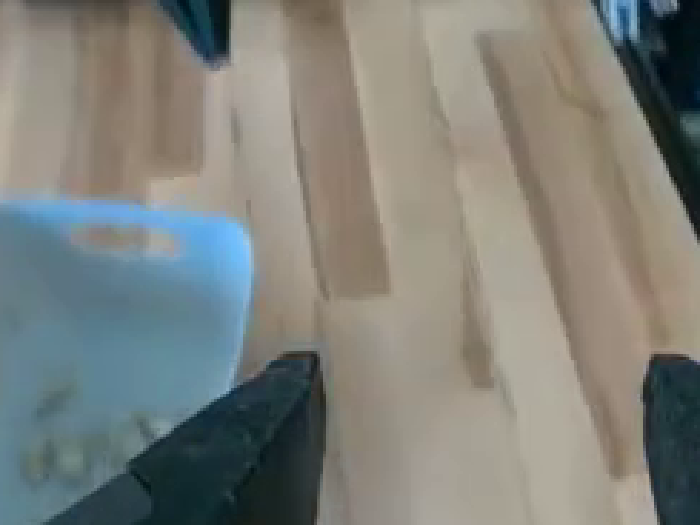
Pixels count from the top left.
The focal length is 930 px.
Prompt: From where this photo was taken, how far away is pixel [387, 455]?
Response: About 450 mm.

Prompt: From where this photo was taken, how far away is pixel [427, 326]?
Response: About 496 mm.

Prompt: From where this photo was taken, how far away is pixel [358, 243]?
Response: About 531 mm.

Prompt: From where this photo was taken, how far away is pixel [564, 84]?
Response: About 614 mm.

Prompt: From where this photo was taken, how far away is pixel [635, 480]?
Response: About 440 mm.

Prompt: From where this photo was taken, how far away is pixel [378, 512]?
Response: About 433 mm.

